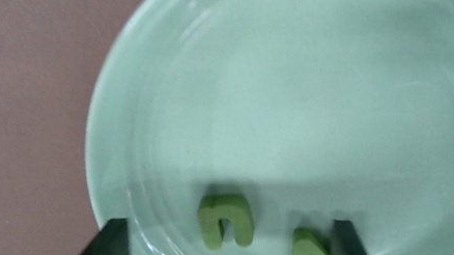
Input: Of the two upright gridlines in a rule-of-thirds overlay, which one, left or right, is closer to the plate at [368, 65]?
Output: right
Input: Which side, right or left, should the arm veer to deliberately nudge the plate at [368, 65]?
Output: right
